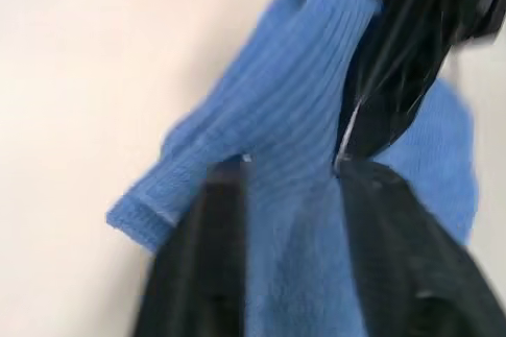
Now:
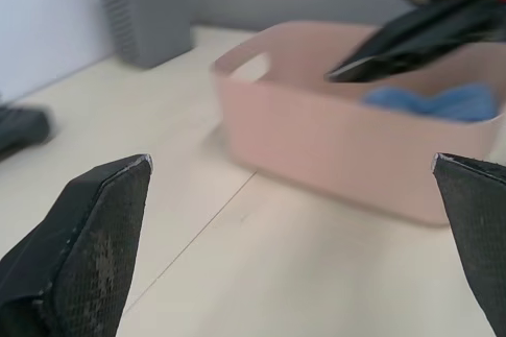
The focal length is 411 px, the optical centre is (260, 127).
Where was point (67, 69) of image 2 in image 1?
out of view
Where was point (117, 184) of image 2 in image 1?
on the gripper
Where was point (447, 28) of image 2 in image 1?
moved
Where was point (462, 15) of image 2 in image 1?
moved
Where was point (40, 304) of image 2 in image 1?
on the gripper
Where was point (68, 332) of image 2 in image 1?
on the gripper
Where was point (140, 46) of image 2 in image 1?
out of view
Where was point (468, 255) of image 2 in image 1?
on the gripper
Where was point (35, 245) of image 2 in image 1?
on the gripper
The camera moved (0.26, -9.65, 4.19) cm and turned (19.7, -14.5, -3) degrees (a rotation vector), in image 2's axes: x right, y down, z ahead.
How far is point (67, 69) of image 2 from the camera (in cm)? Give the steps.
Same point in image 1: out of view, so can't triangulate
Depth by eye ≈ 65.2 cm
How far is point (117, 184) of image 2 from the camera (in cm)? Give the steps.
Same point in image 1: it moves with the camera, so can't triangulate
Depth by eye ≈ 7.8 cm
